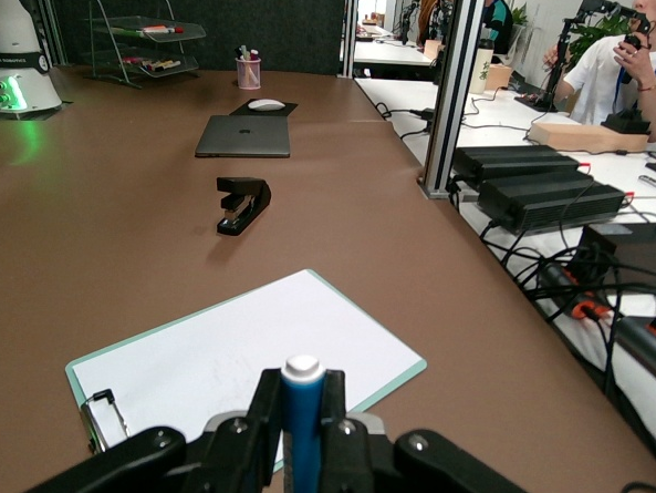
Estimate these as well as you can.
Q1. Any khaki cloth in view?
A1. No.

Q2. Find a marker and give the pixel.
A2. column 303, row 411

